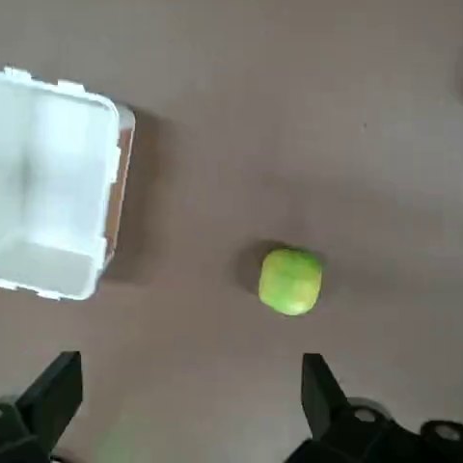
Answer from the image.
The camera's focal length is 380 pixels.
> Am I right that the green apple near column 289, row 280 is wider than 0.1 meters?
no
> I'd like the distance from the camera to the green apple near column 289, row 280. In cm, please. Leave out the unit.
44
